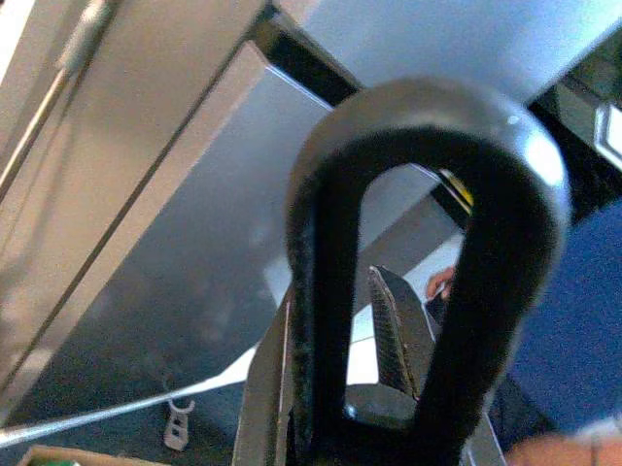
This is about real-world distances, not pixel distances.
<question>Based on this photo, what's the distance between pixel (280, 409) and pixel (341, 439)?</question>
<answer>0.4 inches</answer>
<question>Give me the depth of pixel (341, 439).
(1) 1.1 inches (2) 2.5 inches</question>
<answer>2</answer>
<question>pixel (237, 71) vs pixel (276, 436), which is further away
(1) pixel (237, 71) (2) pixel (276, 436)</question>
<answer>1</answer>
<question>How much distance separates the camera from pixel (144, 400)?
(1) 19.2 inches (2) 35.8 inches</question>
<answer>2</answer>
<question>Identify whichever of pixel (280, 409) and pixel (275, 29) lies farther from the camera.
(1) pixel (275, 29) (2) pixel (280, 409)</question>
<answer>1</answer>
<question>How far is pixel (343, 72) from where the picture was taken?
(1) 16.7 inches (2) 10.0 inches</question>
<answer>1</answer>
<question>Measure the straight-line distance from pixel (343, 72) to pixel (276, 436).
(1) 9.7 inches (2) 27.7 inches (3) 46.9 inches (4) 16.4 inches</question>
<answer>4</answer>
